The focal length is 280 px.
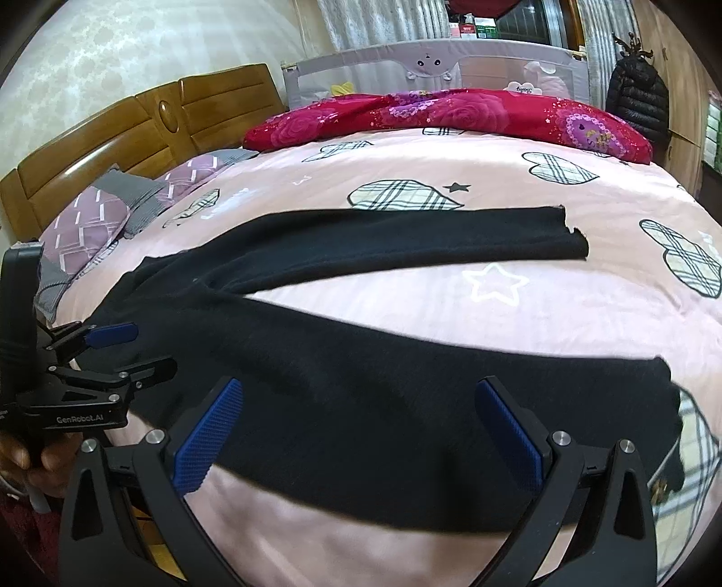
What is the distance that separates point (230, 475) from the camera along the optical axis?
146 mm

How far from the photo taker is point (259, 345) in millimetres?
213

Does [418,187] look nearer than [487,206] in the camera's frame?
No

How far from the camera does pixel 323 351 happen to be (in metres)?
0.20

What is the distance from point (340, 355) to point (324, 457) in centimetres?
7.5

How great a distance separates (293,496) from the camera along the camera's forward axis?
130mm

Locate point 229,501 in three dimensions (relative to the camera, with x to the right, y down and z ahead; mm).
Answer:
(-87, 140, 137)

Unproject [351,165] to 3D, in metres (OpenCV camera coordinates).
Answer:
(-0.012, -0.307, 0.595)

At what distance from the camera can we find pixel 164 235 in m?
0.55

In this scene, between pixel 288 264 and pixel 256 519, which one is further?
pixel 288 264

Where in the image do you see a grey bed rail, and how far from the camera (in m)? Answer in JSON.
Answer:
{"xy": [433, 63], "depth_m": 1.141}

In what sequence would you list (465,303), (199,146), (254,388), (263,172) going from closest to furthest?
(254,388) < (465,303) < (263,172) < (199,146)

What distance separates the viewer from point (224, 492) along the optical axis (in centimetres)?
14.1

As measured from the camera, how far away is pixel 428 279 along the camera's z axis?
0.25 meters

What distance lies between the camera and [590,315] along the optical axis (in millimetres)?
177

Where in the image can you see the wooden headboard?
[136,127]

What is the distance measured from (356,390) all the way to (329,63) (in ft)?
6.43

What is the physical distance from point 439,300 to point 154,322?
1.042 feet

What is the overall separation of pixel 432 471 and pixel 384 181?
46.7 centimetres
